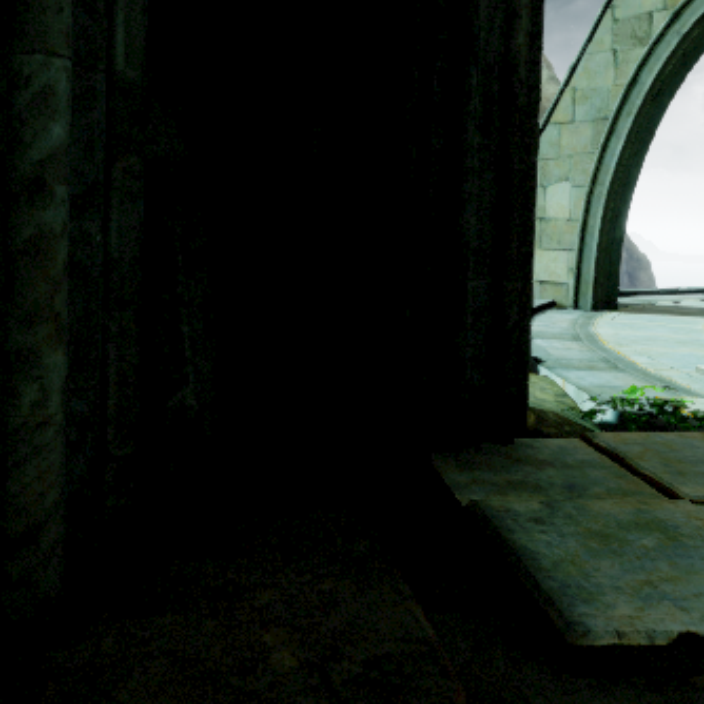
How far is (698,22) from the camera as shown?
296 inches

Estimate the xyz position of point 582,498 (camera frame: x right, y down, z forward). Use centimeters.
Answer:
(83, 49, 263)

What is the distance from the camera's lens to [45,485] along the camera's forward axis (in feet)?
4.25

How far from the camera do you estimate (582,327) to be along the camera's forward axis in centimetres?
722

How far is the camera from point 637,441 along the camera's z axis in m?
3.22

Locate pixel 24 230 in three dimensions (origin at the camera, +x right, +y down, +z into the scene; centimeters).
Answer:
(-61, -23, 119)

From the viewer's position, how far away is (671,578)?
1.99 m

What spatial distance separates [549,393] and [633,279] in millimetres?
51645

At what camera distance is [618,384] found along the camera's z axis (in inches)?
181

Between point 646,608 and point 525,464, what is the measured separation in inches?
44.7

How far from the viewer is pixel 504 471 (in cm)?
287

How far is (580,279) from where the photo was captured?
8751 mm

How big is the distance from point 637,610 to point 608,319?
6.66 m

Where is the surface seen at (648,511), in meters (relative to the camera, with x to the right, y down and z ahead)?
(0.97, 0.49, 2.43)

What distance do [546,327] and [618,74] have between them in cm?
354

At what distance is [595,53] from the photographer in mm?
8208
